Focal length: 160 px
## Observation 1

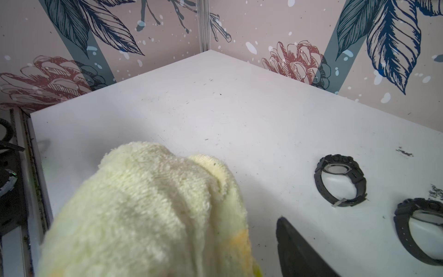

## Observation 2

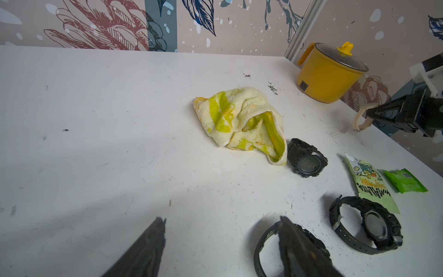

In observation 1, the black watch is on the right.
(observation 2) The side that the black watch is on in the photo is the right.
